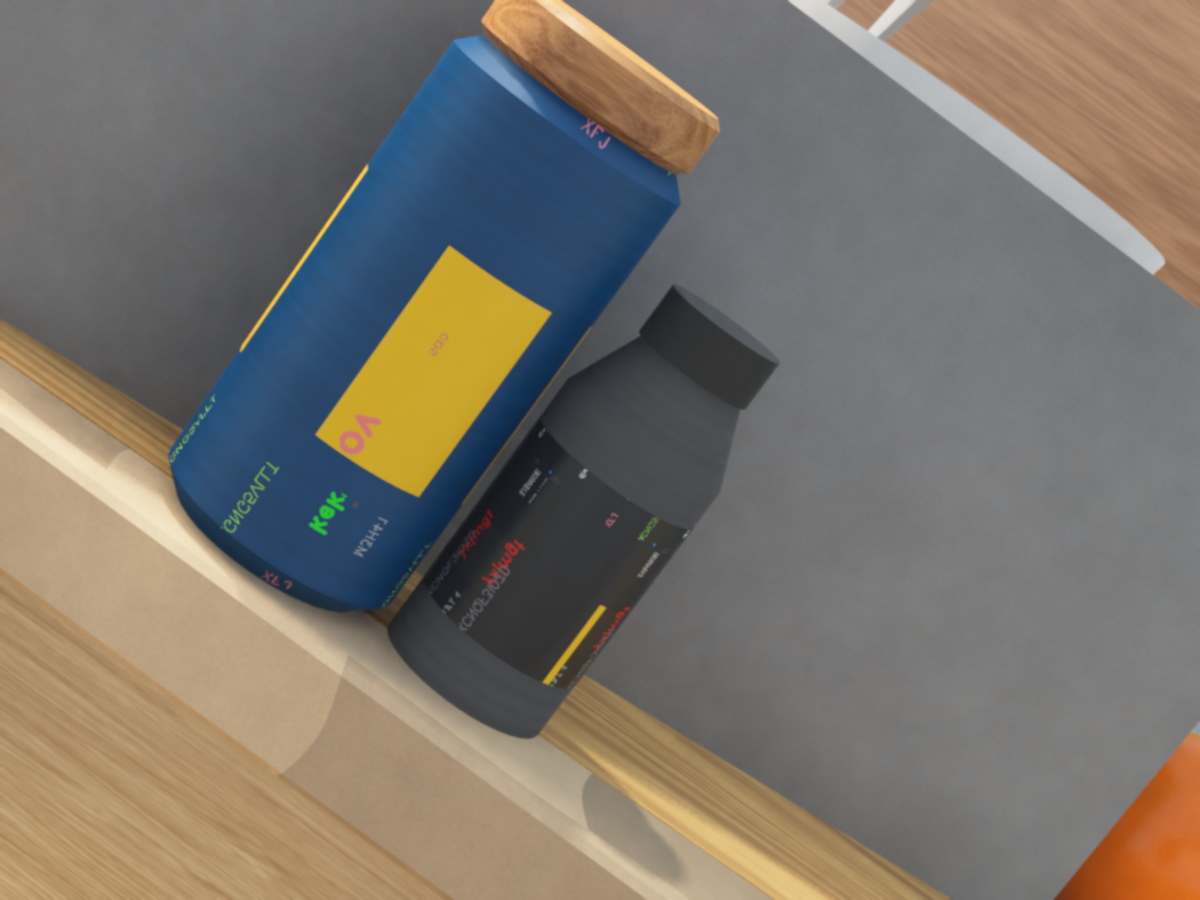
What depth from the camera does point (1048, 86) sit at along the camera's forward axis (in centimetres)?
310.4

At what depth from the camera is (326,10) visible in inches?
20.72

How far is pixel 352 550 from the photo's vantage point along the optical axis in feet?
1.61

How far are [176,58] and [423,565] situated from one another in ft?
0.46

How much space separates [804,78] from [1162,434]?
0.14 m

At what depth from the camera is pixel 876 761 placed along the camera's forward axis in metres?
0.61

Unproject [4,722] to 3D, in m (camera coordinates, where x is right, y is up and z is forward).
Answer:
(-0.643, -0.294, 2.434)

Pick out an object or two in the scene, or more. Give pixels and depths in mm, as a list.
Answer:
- bottle [582, 518]: 495 mm

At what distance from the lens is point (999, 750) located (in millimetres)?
618

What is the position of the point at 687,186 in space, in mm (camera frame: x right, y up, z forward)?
(21, 65, 553)

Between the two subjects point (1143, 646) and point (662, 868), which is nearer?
point (662, 868)

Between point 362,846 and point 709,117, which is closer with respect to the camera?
point 709,117

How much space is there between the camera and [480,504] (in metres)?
0.51

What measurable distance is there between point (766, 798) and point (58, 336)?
0.721 feet

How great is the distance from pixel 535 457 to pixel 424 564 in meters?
0.08

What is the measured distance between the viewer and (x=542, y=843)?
1.588 feet

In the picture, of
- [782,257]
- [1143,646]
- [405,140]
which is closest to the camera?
[405,140]

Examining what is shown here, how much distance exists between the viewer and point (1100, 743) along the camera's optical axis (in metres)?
0.62
